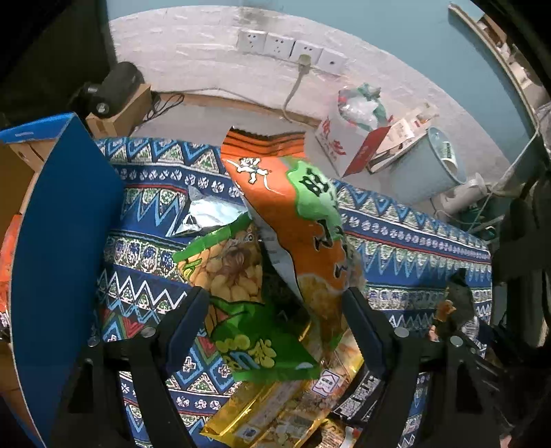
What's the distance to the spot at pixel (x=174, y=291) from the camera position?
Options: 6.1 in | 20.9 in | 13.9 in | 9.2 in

6.1 in

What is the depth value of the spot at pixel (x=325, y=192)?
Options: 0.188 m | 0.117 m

0.117 m

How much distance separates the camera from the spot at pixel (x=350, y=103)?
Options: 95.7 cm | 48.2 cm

48.2 cm

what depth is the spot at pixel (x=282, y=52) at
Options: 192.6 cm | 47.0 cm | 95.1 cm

47.0 cm

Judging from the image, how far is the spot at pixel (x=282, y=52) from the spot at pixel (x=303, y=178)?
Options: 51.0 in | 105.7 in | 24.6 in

24.6 in

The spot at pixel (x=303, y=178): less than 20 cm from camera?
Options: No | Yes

Yes

